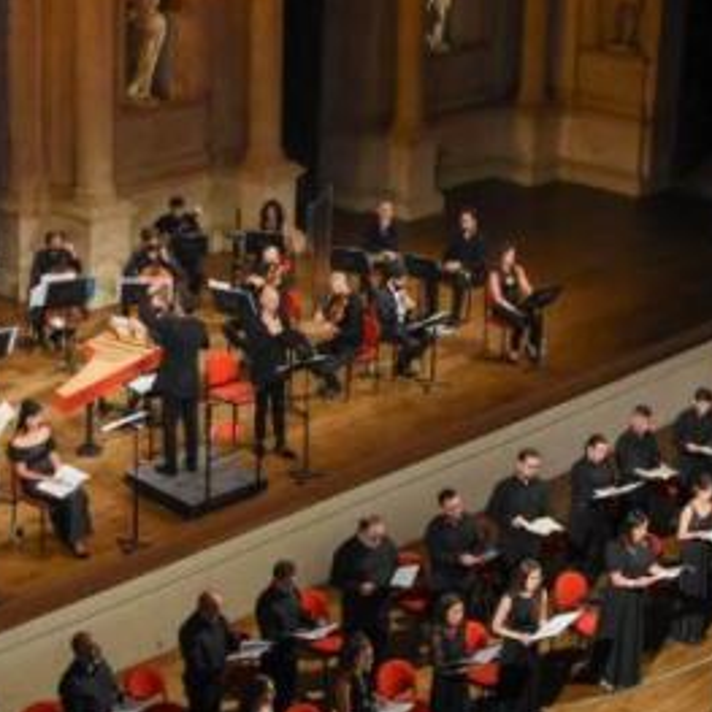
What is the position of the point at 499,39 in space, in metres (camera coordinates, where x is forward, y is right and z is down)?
(24.51, 1.89, -4.16)

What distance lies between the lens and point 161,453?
16.3m

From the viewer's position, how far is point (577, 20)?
79.9ft

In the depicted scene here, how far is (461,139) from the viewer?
2420 centimetres

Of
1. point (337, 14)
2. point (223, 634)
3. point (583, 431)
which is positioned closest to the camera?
point (223, 634)

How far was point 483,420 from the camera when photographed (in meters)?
17.3

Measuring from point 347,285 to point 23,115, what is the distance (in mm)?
4276

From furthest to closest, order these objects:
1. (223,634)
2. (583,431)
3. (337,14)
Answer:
(337,14) → (583,431) → (223,634)

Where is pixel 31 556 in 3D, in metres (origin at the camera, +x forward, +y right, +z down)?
(14.58, -2.53, 1.56)

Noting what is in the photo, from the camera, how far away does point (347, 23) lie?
2269 centimetres

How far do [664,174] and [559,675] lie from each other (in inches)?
426

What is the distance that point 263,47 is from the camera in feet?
69.0

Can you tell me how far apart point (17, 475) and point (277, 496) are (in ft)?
7.71

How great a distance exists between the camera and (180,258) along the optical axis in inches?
732

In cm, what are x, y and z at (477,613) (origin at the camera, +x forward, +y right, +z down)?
(1464, 92, 196)

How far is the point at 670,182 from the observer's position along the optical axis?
24384mm

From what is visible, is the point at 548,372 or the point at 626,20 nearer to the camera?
the point at 548,372

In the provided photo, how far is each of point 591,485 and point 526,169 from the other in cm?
971

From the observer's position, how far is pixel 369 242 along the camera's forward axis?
63.9ft

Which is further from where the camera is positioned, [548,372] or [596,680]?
[548,372]

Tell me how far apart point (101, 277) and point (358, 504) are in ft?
16.1

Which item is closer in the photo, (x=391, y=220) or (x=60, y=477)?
(x=60, y=477)

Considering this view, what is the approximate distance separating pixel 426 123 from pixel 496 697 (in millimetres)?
11320
